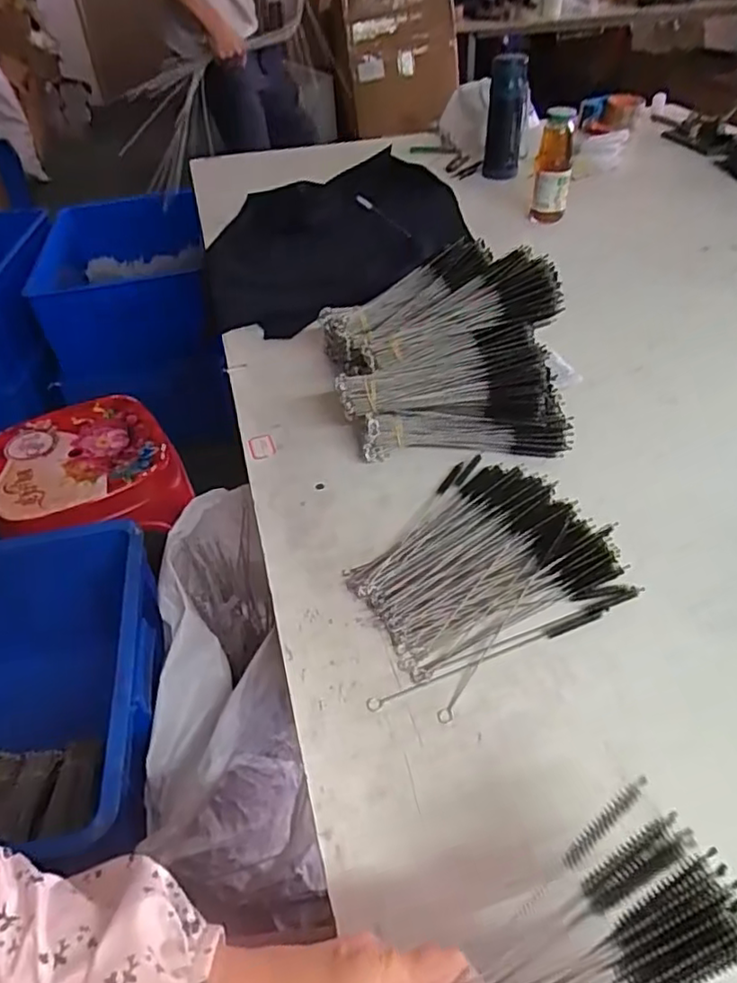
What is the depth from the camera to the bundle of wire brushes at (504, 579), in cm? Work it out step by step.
Edges: (367, 707), (613, 542)
Physical span across the view: about 24.5 cm
Apparent span = sqrt((613 - 367)^2 + (707 - 542)^2) = 296 px
Focal length: about 640 px
Depth = focal length * physical span / apparent span = 640 * 24.5 / 296 = 53.0 cm
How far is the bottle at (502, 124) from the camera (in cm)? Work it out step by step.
Edges: (512, 53), (499, 180)
Physical span across the view: about 24.8 cm
Apparent span = sqrt((512 - 499)^2 + (180 - 53)^2) = 128 px
Depth = focal length * physical span / apparent span = 640 * 24.8 / 128 = 124.0 cm
